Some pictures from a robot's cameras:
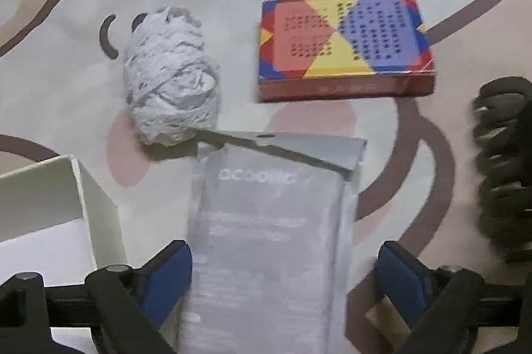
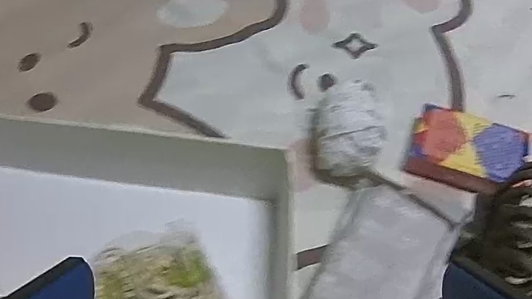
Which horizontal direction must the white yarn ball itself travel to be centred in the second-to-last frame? Right
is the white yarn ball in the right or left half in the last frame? Right
